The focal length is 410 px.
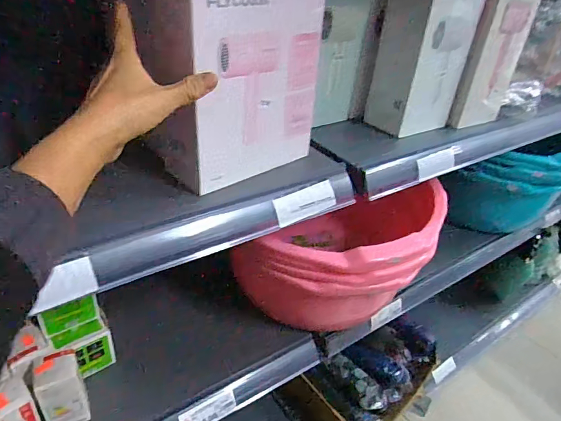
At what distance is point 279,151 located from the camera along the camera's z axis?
530 mm

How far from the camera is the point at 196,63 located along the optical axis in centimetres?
39.8

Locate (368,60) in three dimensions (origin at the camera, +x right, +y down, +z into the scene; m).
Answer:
(0.142, -0.242, 0.663)

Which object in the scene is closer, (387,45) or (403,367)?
(387,45)

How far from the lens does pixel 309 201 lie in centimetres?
52.5

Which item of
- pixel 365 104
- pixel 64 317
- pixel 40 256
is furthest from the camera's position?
pixel 365 104

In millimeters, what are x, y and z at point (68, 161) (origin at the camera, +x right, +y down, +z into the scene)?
(-151, -35, 296)

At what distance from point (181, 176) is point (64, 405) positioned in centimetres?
35.6

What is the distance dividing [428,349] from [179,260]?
2.535ft

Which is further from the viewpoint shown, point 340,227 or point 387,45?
point 340,227

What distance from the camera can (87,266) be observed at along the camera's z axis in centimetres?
39.0

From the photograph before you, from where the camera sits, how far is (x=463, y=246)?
3.641 feet

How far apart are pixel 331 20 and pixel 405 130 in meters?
0.206

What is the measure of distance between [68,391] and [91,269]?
0.890ft

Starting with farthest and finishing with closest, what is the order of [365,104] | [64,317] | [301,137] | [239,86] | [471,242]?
[471,242] > [365,104] > [64,317] > [301,137] > [239,86]

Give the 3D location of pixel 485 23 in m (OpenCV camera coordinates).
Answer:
(0.318, -0.290, 0.637)

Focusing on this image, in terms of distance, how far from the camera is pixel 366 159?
2.324 ft

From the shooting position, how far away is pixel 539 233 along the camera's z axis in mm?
1214

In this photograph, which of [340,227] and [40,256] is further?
[340,227]

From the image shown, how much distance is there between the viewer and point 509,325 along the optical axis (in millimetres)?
1386

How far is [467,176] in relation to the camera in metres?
1.049

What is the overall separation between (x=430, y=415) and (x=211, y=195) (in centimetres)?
93.0

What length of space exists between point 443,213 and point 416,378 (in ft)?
1.496
